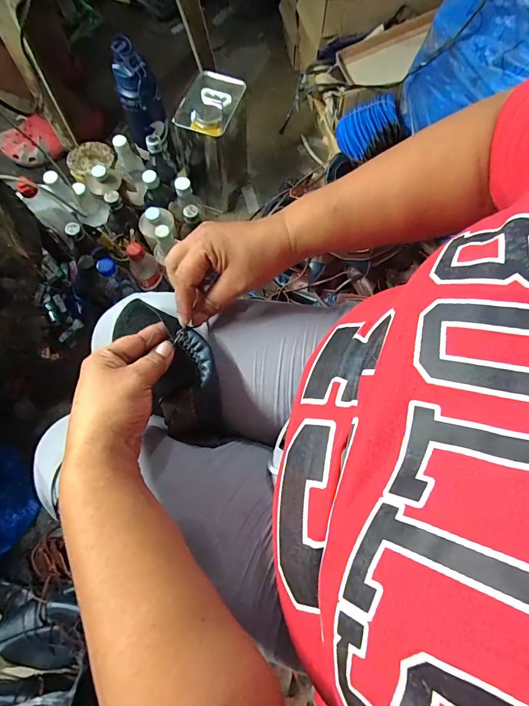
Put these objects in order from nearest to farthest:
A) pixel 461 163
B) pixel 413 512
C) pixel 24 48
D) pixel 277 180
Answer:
pixel 413 512 → pixel 461 163 → pixel 24 48 → pixel 277 180

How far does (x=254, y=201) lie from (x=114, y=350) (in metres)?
0.76

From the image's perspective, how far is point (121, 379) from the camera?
26.8cm

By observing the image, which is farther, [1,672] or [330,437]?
[1,672]

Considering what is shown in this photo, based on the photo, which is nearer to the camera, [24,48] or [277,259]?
[277,259]

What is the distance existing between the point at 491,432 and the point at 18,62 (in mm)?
1066

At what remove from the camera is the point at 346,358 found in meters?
0.25

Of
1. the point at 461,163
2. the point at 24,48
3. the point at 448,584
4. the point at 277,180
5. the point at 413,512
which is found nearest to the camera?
the point at 448,584

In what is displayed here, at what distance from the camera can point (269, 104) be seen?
104.5cm

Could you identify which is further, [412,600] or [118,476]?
[118,476]

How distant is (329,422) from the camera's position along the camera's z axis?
0.779 feet

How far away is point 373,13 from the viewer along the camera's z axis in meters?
0.81

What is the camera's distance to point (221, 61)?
45.75 inches

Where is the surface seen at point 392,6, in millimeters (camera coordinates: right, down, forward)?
(277, -753, 802)

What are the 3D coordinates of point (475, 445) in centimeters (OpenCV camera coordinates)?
(8.6, 3.8, 15.2)

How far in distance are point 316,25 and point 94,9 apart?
0.73m

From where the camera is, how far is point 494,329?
0.524 feet

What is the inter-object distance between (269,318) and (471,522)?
265mm

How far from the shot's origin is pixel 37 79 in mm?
780

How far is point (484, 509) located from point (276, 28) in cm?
138.1

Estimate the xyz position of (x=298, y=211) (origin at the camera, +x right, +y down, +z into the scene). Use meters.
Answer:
(0.030, -0.124, 0.321)

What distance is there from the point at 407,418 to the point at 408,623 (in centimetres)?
8.0

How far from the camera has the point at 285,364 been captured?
0.36m
